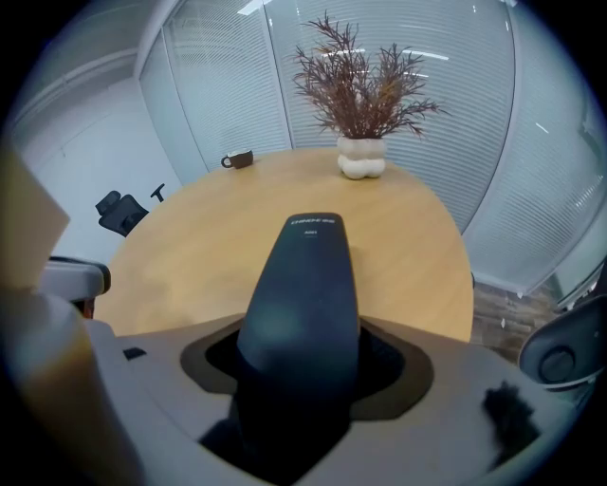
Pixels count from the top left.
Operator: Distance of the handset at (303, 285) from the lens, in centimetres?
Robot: That's 9.5 centimetres.
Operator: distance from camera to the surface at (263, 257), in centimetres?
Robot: About 16.2 centimetres.
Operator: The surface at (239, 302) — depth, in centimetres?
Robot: Its depth is about 12.6 centimetres.
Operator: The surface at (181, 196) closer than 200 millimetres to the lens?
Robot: no
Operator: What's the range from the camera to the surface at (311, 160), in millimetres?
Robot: That's 419 millimetres.
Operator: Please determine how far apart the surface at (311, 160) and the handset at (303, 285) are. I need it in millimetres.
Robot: Close to 433 millimetres.
